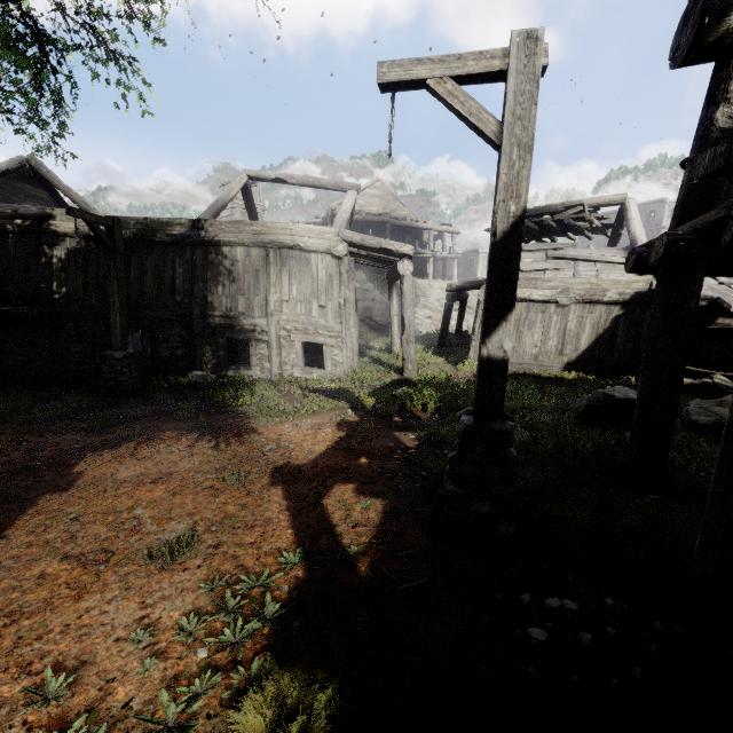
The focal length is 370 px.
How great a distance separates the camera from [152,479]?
5.29 meters

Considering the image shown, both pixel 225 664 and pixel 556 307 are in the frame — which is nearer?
pixel 225 664

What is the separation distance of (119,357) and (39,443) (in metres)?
3.85

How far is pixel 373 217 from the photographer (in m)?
31.0

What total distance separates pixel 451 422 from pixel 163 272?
10.2m

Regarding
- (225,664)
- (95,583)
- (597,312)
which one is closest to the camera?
(225,664)

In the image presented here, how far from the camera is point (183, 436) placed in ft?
23.0

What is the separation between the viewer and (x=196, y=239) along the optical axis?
1168cm

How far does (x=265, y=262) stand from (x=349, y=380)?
475 centimetres

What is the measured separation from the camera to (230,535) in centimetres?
396

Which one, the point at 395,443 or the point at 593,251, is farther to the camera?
the point at 593,251

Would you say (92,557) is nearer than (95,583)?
No

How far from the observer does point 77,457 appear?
20.0 ft

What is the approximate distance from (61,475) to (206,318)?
7.28 m

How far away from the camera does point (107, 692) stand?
7.51 feet

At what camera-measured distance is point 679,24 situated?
3836 millimetres

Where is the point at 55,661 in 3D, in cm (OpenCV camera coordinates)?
(-212, 201, 250)

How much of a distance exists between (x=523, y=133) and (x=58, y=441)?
872 centimetres

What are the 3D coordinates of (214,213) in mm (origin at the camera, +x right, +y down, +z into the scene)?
(-5315, -5355, 12836)

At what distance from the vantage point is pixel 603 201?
14.6 meters

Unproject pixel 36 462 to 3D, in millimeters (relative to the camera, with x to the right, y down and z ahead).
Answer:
(-5276, 1527, 5852)

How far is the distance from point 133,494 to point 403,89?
5.82 metres

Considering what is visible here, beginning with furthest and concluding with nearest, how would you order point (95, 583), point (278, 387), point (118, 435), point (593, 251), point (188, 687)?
point (593, 251) → point (278, 387) → point (118, 435) → point (95, 583) → point (188, 687)
